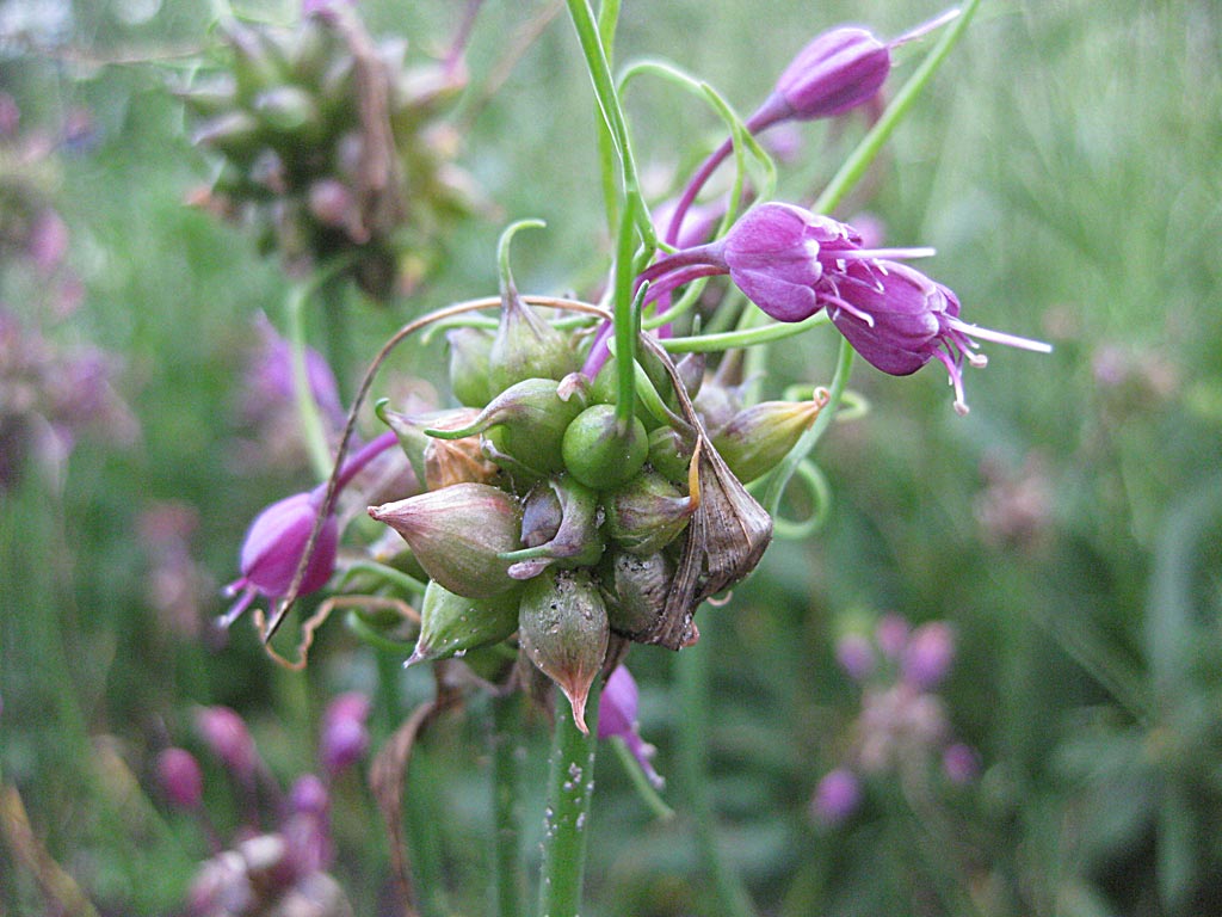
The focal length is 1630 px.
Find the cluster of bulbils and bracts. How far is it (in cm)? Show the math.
Pixel: (650, 474)
Edges: (235, 609), (888, 65)
Size in the image = sqrt((888 - 235)^2 + (609 - 65)^2) = 850 px
Actual size: about 3.8 cm
Depth = focal length * actual size / size in the image = 1630 * 3.8 / 850 = 7.3 cm
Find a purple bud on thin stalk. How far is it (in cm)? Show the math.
Pixel: (291, 541)
Edges: (220, 623), (389, 430)
Size in the image = sqrt((389 - 220)^2 + (623 - 430)^2) = 257 px
Actual size: about 1.4 cm
Depth = focal length * actual size / size in the image = 1630 * 1.4 / 257 = 8.9 cm
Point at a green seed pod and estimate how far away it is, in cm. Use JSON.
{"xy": [524, 334], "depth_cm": 7.6}
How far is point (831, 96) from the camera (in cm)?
8.7
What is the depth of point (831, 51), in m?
0.087
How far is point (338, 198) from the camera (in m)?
0.121
